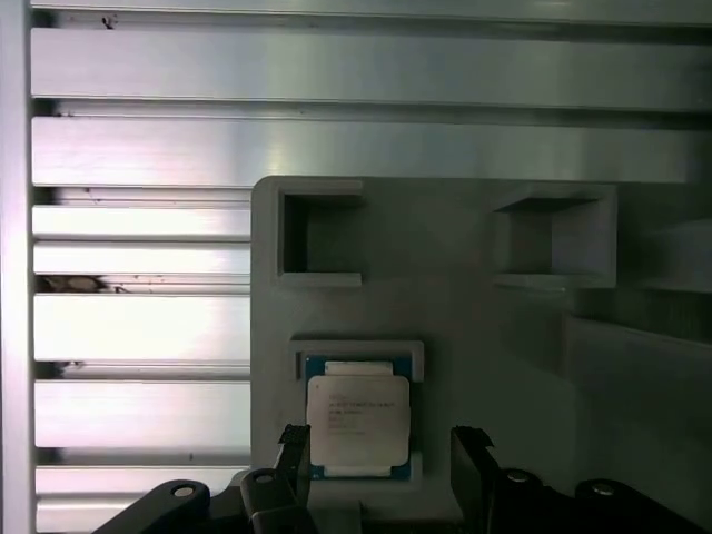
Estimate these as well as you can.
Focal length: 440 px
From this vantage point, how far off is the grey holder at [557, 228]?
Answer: Around 19.0 cm.
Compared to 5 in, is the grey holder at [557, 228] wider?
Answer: No
